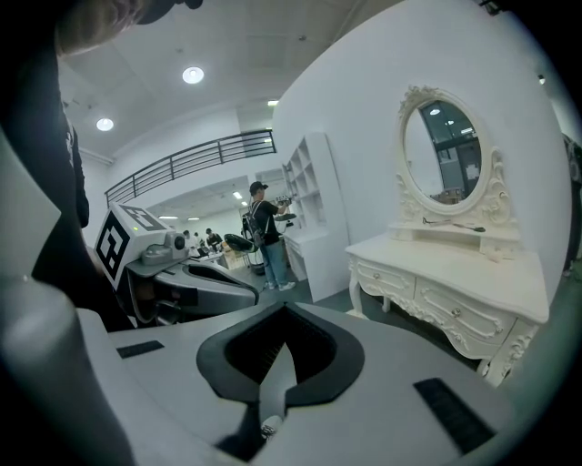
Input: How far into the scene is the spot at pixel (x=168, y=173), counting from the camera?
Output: The camera is 281.8 cm from the spot at pixel (x=168, y=173).
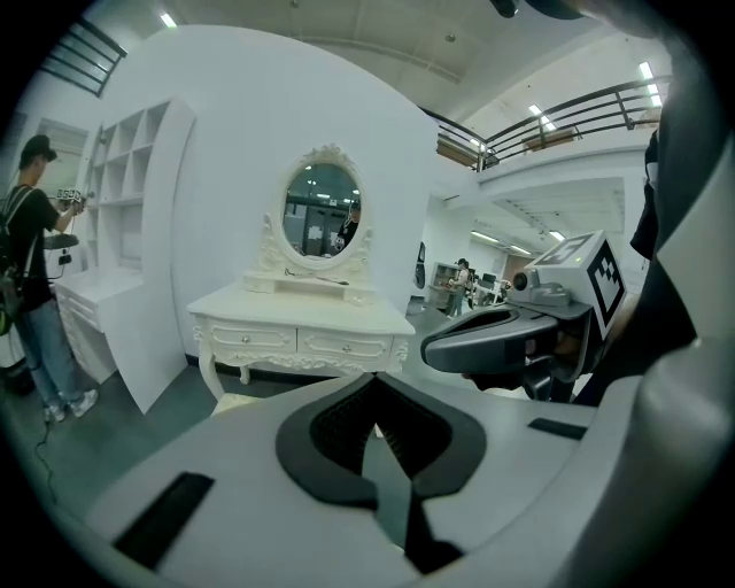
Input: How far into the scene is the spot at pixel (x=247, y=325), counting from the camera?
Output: The camera is 59.2 cm from the spot at pixel (x=247, y=325).
